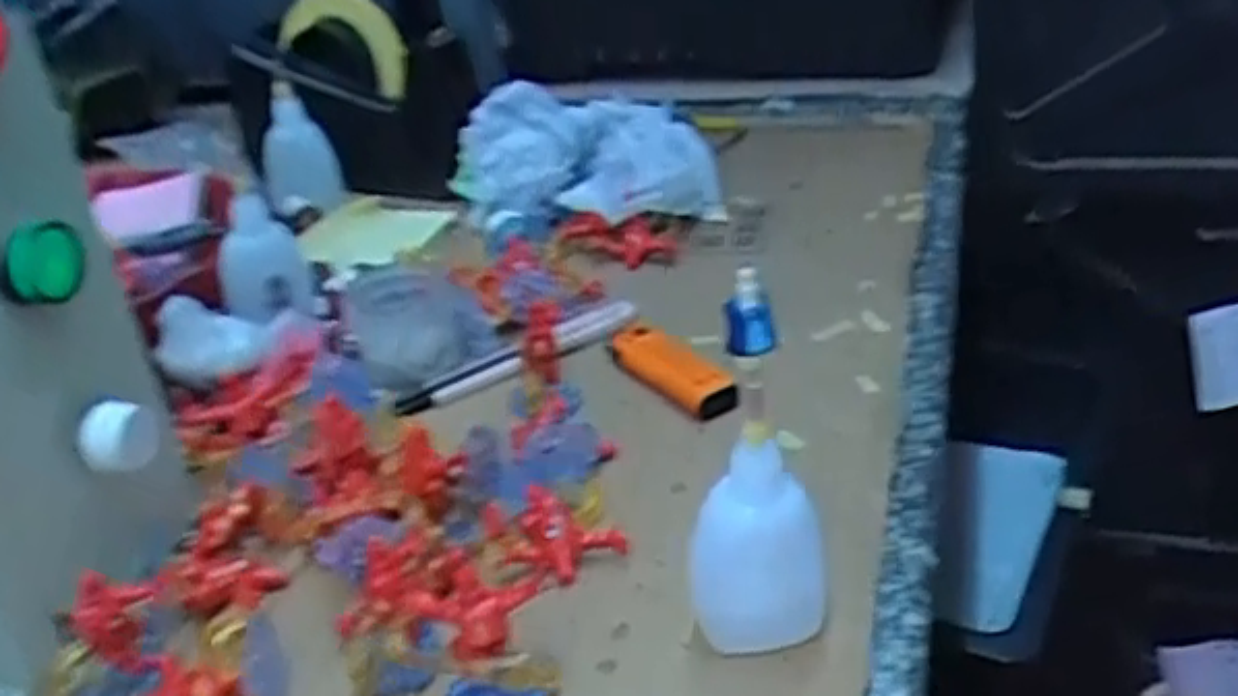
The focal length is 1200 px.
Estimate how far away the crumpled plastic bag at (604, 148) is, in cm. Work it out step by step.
Endpoints: (449, 181), (717, 167)
True size ≈ 16.0 cm
Apparent size = √((717 − 449)² + (181 − 167)²) = 268 px
Distance = focal length × true size ÷ apparent size = 1200 × 16.0 ÷ 268 = 71.6 cm
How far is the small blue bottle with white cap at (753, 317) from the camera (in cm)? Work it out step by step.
Endpoints: (746, 266), (752, 357)
True size ≈ 4.3 cm
Apparent size = √((752 − 746)² + (357 − 266)²) = 91 px
Distance = focal length × true size ÷ apparent size = 1200 × 4.3 ÷ 91 = 56.7 cm
